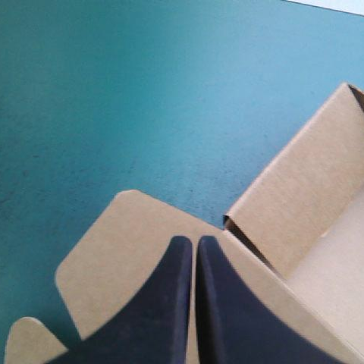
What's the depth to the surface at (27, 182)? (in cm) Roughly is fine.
46 cm
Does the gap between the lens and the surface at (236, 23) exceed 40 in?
nope
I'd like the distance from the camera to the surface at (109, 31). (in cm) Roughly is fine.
53 cm
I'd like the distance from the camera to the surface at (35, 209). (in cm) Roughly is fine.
45 cm
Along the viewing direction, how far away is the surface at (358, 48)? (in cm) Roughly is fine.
50 cm
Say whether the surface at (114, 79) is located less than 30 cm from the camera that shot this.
nope
